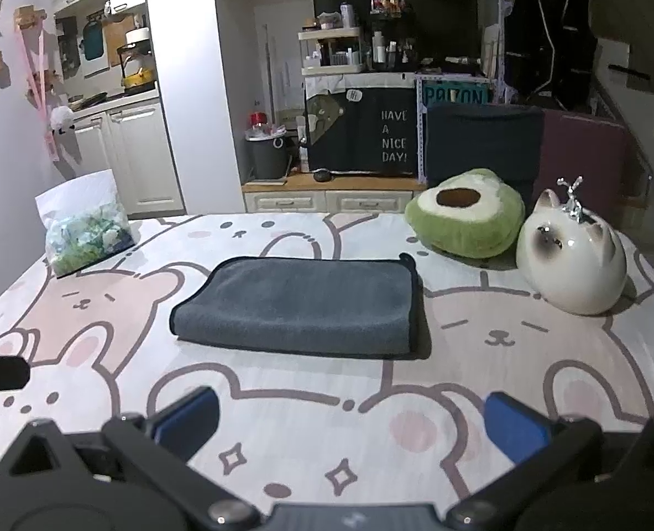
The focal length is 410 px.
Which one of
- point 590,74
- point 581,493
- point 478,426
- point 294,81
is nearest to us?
point 581,493

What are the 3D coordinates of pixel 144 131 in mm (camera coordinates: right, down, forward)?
(-1140, -845, 2291)

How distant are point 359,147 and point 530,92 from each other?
0.959 m

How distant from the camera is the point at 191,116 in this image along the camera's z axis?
217.3 centimetres

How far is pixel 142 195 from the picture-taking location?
255.4 cm

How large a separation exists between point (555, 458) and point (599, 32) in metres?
2.275

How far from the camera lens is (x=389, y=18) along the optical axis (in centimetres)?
182.0

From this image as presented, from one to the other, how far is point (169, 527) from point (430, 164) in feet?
4.214

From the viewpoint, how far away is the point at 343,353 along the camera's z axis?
441 mm

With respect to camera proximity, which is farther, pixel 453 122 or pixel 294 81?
pixel 294 81

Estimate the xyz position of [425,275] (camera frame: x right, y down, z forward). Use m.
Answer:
(0.135, 0.013, 0.554)

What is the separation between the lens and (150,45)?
200.3 cm

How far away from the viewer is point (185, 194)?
247.4cm

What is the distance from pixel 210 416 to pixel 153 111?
8.277ft

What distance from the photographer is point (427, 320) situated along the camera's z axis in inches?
18.67

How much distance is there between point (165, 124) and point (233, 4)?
813 millimetres

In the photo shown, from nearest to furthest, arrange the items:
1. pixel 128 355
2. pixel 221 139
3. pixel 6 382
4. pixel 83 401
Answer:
pixel 6 382 → pixel 83 401 → pixel 128 355 → pixel 221 139

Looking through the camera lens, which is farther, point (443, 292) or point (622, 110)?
point (622, 110)

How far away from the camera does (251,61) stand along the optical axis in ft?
7.446

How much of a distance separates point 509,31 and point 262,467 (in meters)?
2.005

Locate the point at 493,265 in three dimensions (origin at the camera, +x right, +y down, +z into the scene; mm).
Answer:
(240, -3, 561)

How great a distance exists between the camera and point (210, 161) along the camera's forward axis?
2313mm

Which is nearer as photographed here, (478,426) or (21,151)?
(478,426)
